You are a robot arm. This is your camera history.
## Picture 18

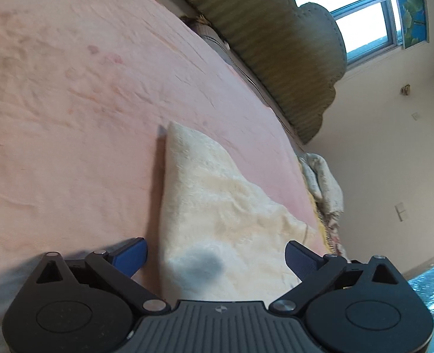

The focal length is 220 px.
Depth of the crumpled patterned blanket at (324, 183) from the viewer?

approximately 1022 mm

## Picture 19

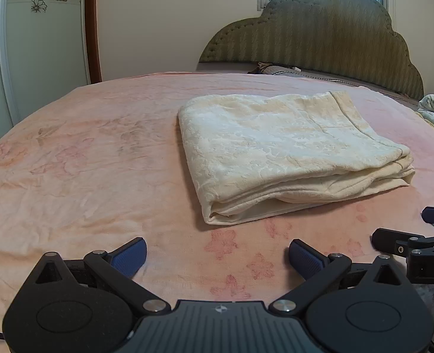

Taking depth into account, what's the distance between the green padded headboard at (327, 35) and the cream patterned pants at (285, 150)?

approximately 1545 mm

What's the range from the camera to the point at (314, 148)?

approximately 202 mm

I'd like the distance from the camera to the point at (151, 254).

approximately 131 mm

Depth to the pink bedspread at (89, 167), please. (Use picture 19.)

approximately 209 mm

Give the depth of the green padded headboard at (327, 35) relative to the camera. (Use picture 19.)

approximately 1160 mm

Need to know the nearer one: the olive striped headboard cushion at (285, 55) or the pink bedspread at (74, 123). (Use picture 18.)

the pink bedspread

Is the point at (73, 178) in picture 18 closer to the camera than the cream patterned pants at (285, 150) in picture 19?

yes

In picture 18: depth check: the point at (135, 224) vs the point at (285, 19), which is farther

the point at (285, 19)

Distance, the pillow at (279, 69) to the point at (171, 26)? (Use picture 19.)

approximately 728 mm

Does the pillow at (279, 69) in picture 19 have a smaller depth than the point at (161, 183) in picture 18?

no

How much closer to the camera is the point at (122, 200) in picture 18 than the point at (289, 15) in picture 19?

971 mm

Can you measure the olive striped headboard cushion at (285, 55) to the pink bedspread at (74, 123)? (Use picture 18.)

approximately 1574 mm

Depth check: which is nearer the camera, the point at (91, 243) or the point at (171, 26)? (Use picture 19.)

the point at (91, 243)

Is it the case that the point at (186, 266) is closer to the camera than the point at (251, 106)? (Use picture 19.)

yes

